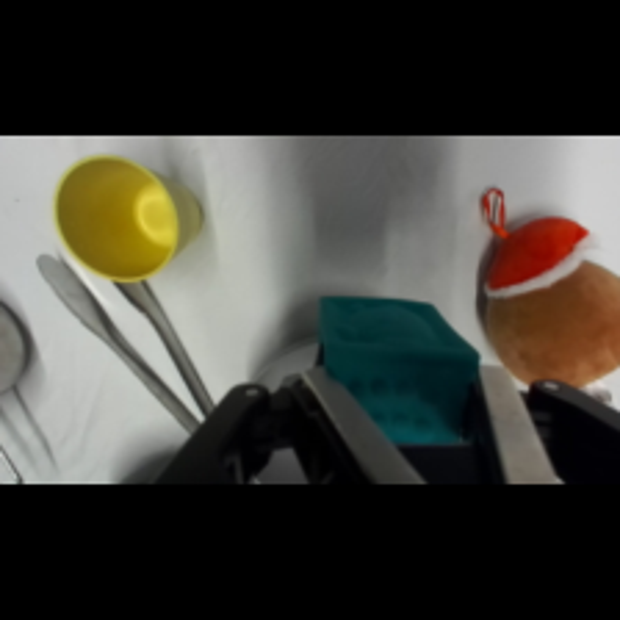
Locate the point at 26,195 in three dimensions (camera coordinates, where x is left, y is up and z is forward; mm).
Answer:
(242, 102, 285)

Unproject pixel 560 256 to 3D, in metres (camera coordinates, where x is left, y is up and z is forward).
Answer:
(-0.181, 0.042, 0.243)

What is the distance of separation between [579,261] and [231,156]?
0.908ft

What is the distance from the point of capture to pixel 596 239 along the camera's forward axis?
253 millimetres

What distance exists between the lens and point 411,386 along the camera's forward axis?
11.4 centimetres

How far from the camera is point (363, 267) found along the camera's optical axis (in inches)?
11.68

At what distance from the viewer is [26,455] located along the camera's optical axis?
365 millimetres

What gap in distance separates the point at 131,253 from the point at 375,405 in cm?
23.6

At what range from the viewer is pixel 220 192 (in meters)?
0.280

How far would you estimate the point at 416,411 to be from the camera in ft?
0.381

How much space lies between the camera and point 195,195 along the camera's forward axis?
28.1cm

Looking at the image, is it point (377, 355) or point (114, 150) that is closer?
point (377, 355)

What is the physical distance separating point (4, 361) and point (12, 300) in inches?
2.37

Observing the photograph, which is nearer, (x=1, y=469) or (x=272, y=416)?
(x=272, y=416)

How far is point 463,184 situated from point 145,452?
40.7cm

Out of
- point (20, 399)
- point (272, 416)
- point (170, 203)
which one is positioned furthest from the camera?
point (20, 399)

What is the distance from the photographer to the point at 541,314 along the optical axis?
243mm

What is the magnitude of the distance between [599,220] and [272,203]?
274mm

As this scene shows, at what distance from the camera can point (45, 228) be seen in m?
0.292

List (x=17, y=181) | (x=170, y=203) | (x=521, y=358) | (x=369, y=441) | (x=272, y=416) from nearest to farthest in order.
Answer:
1. (x=369, y=441)
2. (x=272, y=416)
3. (x=170, y=203)
4. (x=521, y=358)
5. (x=17, y=181)

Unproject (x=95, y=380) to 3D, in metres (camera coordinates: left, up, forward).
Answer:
(0.217, -0.067, 0.336)

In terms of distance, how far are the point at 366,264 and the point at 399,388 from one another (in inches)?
7.68

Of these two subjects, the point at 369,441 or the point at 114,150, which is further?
the point at 114,150
